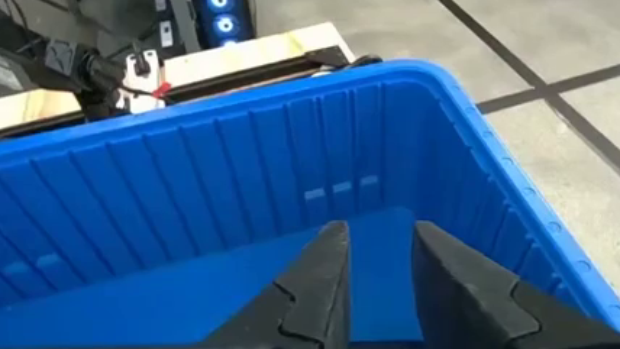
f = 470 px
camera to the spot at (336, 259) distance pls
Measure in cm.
I'd estimate 8 centimeters.

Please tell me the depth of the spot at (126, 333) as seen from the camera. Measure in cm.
Close to 50 centimeters.

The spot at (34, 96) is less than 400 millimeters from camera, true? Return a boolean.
false

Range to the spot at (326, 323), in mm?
About 62 millimeters.

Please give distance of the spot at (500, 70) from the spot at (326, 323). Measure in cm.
They're about 229 centimeters apart.

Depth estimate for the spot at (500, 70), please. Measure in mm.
I'd say 2112 millimeters.

